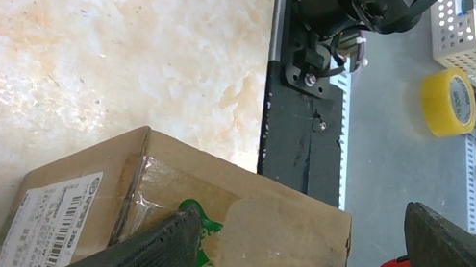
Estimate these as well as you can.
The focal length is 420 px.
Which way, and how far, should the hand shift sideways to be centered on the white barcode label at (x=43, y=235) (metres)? left 0.116 m
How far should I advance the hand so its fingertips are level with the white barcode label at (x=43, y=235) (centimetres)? 1.2 cm
